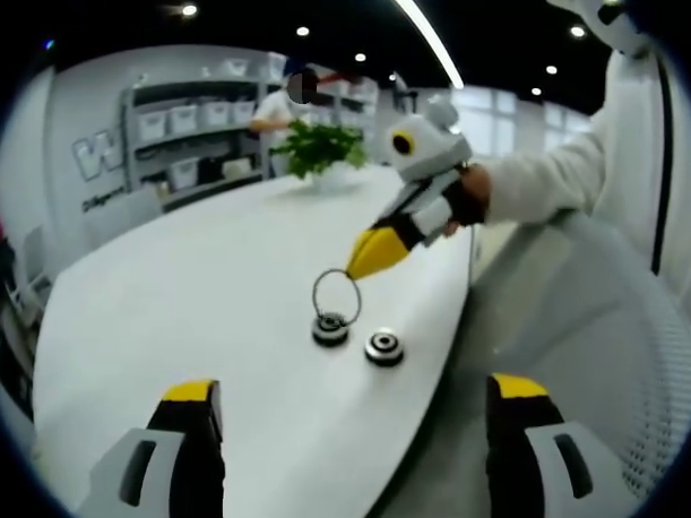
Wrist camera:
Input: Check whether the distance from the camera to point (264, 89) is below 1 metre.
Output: no
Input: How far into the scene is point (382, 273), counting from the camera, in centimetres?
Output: Somewhere near 39.9 centimetres.
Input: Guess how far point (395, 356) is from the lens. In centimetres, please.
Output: It's about 22.7 centimetres away.
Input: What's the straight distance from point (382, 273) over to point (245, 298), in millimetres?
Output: Close to 225 millimetres.
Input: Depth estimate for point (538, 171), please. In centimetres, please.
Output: I'd estimate 21.5 centimetres.
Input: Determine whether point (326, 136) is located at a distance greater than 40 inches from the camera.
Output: no
